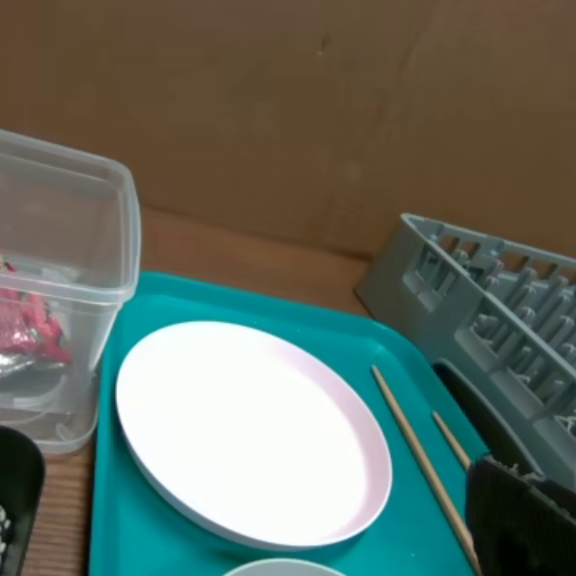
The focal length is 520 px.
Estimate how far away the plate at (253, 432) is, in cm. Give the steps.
True size ≈ 18.0 cm
Edge pixels: (126, 360), (378, 515)
Size in pixels = √((378 − 126)² + (515 − 360)²) = 296 px
Depth = focal length × true size ÷ size in pixels = 520 × 18.0 ÷ 296 = 31.6 cm
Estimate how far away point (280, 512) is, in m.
0.300
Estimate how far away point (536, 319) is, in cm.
64.0
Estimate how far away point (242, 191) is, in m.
0.627
